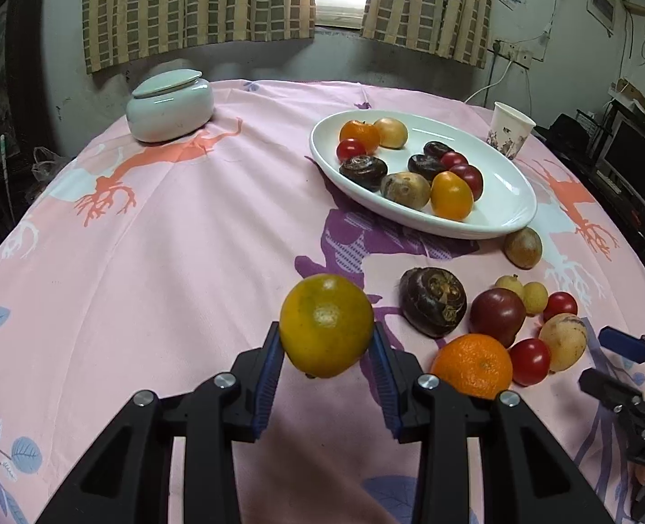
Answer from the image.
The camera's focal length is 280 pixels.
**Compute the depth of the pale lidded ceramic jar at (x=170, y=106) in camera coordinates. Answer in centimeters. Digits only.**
28.3

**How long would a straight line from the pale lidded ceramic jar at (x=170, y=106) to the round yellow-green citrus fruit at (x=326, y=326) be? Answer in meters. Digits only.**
0.354

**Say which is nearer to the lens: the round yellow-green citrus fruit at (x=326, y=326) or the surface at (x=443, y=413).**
surface at (x=443, y=413)

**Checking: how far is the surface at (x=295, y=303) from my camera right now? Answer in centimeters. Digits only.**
10.5

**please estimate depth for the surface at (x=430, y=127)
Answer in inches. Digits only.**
13.4

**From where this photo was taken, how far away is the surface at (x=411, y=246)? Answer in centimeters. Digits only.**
20.9

